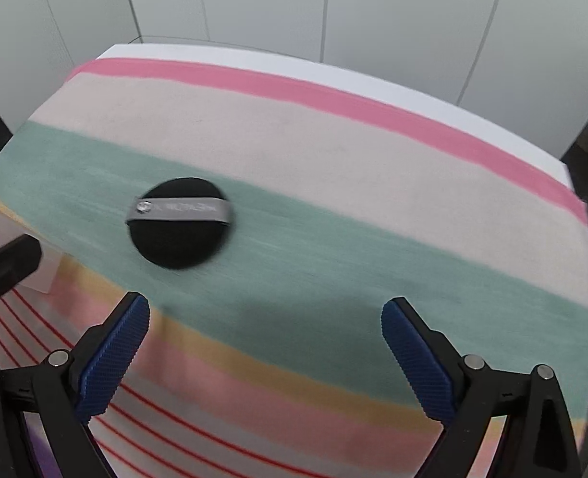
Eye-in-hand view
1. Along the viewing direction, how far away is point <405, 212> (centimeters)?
That's 16.2 cm.
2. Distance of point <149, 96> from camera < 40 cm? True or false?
True.
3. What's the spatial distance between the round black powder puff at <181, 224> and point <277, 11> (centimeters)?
Around 93.9 cm, point to point.
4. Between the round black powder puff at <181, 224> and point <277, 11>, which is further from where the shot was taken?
Probably point <277, 11>.
